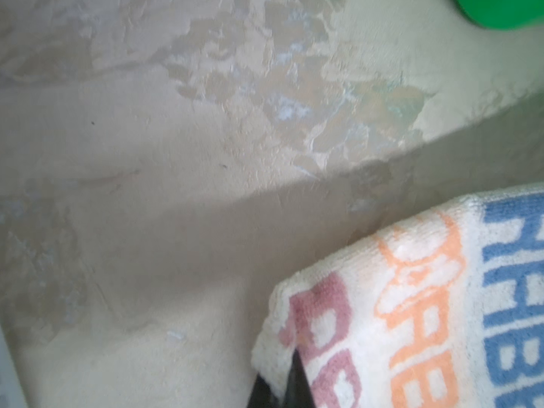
Q: Could you estimate how far the surface at (520, 101) is from the camera (mm)?
A: 166
Q: Not the pixel distance, the real one: how far is the surface at (199, 96) from the surface at (300, 37) (mm)?
A: 74
Q: Tell me the distance from the viewpoint to the surface at (80, 340). Answer in mm.
A: 145
Q: Estimate the real-world distance between the surface at (314, 149) and the surface at (221, 82). Answer in mm.
A: 69
Q: Say the depth of the surface at (314, 149). Answer in mm.
A: 156
Q: How far away does the surface at (300, 37) sit from the point where this was shot (mm)?
A: 158
